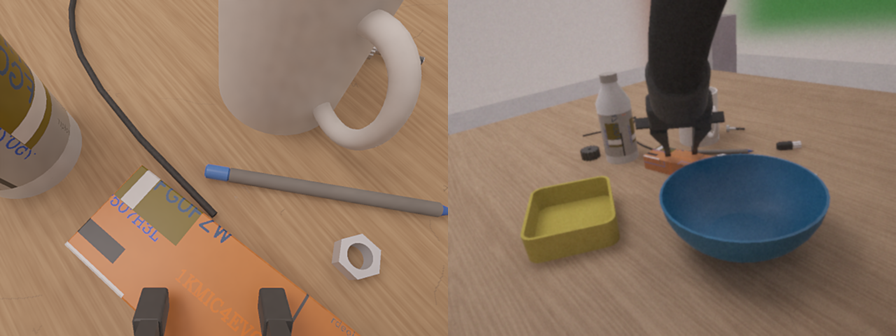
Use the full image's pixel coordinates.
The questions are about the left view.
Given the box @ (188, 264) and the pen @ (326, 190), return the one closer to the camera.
The closer one is the box.
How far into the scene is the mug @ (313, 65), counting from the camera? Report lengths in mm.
It's 122 millimeters away.
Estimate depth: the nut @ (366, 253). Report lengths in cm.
Its depth is about 14.6 centimeters.
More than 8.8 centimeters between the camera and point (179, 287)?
Yes.
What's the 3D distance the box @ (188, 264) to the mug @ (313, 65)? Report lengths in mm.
That's roughly 100 millimeters.
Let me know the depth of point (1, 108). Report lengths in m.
That's 0.112 meters.
